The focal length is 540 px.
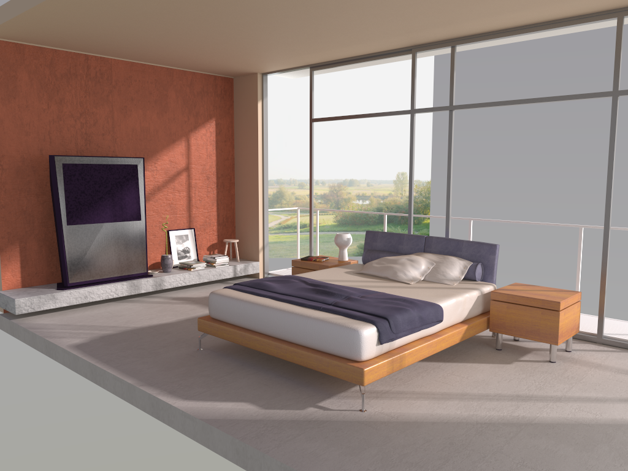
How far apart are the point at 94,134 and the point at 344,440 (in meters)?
5.40

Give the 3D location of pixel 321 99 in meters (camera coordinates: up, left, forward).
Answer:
(6.30, -0.35, 25.12)

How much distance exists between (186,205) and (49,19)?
3300 millimetres

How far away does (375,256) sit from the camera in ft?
20.7

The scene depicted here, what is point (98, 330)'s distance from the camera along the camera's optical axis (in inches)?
225

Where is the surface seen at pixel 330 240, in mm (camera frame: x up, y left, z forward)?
(-219, -775, 25926)

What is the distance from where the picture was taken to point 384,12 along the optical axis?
5.12 m

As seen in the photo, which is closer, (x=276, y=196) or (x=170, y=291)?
(x=170, y=291)

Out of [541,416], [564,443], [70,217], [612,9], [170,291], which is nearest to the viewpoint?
[564,443]

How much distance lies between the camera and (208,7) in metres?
4.97

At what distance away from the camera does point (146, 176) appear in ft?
25.1

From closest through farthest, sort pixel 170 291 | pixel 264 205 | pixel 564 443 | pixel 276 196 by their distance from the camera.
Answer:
pixel 564 443 < pixel 170 291 < pixel 264 205 < pixel 276 196

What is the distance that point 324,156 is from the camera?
1001 inches

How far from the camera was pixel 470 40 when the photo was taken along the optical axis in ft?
19.6

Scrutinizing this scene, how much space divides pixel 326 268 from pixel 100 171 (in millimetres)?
3040

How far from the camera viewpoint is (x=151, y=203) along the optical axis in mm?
7719

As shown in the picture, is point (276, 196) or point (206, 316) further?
point (276, 196)

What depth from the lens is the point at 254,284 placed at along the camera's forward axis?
5156 millimetres

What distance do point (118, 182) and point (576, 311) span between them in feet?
17.8

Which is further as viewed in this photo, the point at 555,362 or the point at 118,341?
the point at 118,341

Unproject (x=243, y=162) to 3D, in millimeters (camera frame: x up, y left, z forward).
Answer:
(1158, 1110, 8594)

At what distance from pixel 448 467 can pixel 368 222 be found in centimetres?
2316

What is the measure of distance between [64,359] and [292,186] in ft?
67.5
